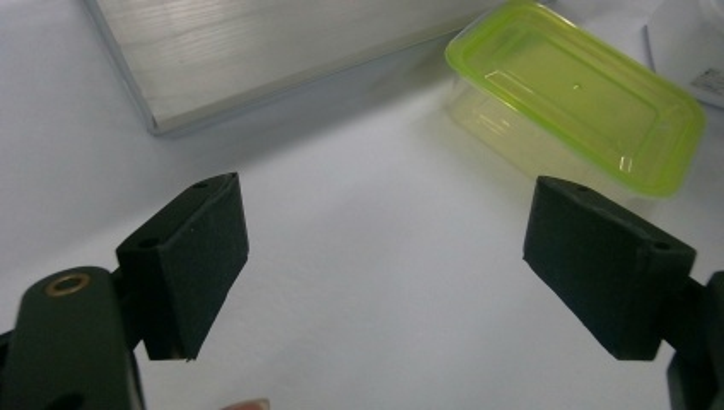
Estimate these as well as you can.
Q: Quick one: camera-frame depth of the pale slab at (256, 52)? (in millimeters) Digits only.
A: 248
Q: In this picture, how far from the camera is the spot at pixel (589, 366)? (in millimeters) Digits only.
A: 198
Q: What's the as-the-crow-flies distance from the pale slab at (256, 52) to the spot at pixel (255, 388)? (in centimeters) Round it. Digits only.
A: 20
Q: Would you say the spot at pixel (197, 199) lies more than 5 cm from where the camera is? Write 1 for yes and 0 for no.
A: 1
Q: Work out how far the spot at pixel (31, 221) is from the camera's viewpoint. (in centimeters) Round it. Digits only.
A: 19
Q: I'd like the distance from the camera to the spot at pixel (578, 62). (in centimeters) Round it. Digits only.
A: 25
